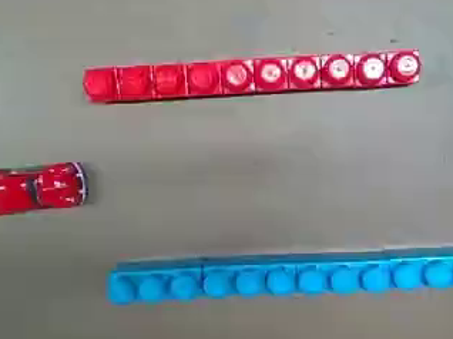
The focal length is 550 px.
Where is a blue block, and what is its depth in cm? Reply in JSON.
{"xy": [452, 265], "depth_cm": 55.6}
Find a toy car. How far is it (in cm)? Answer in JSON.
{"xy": [0, 193], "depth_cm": 53.4}
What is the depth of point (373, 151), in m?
0.569
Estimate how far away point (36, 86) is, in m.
0.551
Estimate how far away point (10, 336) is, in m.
0.601
